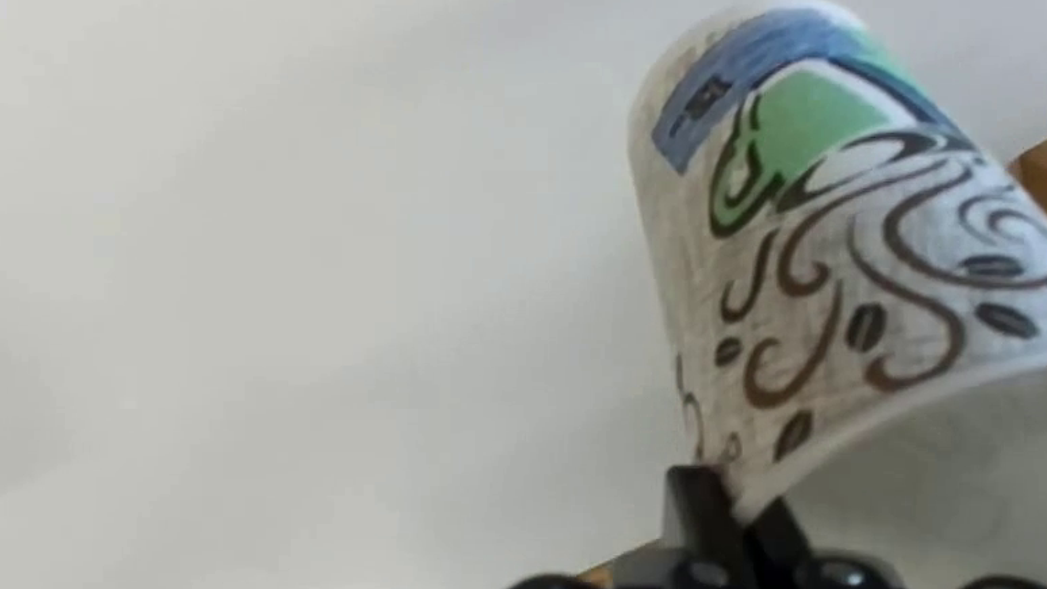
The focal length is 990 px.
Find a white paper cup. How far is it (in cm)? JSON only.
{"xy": [938, 390], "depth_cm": 12.6}
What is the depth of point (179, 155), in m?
0.370
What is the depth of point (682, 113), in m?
0.194
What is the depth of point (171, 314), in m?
0.403
